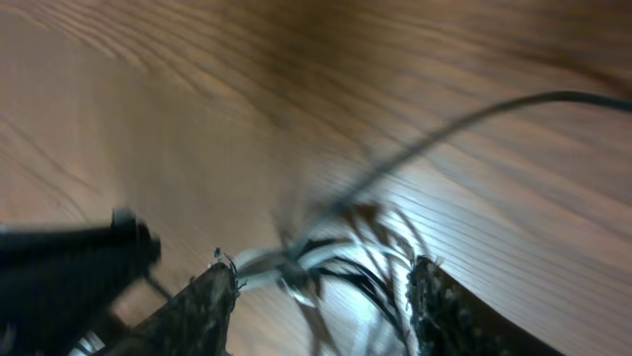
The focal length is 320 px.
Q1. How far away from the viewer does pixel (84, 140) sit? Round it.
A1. I'd estimate 43 cm.

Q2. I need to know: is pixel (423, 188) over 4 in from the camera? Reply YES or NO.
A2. YES.

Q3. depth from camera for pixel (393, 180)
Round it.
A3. It's 21 cm away.

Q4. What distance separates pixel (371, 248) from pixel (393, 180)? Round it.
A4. 5 cm

